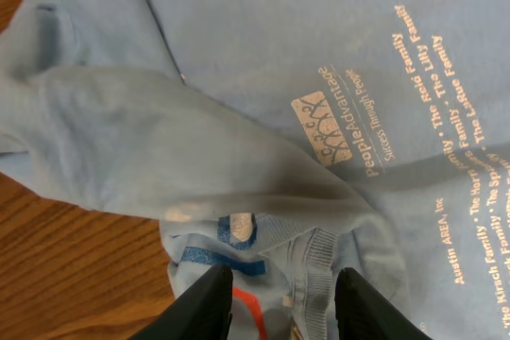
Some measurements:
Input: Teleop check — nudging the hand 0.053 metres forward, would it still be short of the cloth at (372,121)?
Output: yes
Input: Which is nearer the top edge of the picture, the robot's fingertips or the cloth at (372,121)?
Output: the cloth at (372,121)
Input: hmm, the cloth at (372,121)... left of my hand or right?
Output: right
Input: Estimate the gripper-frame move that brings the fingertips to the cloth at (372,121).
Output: right 0.047 metres, up 0.024 metres, forward 0.088 metres
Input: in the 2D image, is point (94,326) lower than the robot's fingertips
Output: yes
